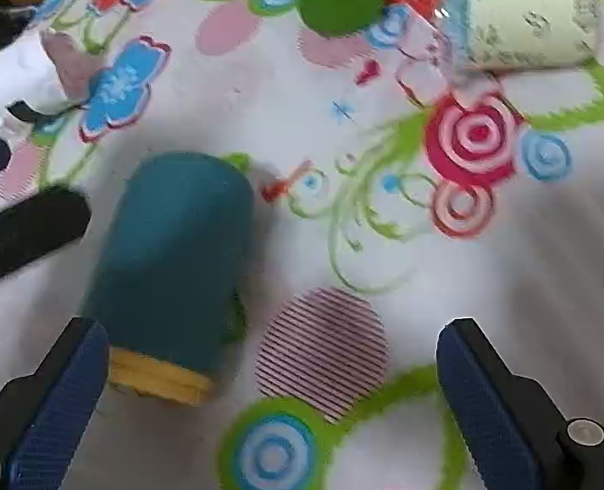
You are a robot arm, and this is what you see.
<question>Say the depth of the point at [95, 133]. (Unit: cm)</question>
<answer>34.4 cm.</answer>
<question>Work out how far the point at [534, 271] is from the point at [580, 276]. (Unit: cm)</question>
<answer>2.0 cm.</answer>
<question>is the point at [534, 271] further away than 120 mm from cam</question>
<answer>Yes.</answer>
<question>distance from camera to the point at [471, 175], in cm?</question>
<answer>22.7 cm.</answer>
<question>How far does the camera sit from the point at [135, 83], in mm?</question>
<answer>349 mm.</answer>
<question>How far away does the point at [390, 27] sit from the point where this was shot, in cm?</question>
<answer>27.8 cm.</answer>
